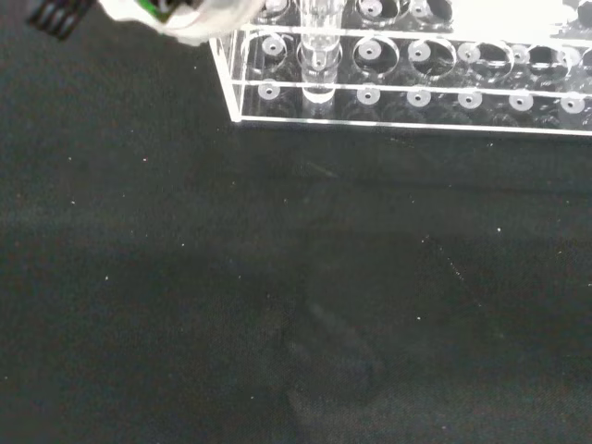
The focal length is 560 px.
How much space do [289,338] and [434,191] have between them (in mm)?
93

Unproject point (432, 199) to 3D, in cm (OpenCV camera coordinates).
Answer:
(6.1, -1.1, 25.8)

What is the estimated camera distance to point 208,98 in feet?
0.901

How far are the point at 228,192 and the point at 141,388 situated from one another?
9.1 centimetres

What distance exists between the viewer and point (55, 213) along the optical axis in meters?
0.256

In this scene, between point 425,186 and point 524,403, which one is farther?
point 425,186

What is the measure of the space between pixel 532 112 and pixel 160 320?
19.5 cm

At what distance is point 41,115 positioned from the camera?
0.272 meters

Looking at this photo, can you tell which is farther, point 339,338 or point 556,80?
point 556,80

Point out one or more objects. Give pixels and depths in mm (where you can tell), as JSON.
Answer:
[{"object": "clear test tube", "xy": [319, 52]}, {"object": "rack", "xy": [416, 92], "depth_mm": 271}]

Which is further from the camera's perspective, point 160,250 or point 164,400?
point 160,250

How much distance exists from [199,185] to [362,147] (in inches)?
3.07

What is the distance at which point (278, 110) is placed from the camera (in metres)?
0.271

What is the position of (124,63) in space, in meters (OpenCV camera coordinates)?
(-0.086, -0.079, 0.281)

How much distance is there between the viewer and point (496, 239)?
252 mm

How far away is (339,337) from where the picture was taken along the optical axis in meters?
0.238

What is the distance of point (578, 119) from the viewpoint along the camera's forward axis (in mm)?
268

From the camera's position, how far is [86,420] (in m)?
0.228
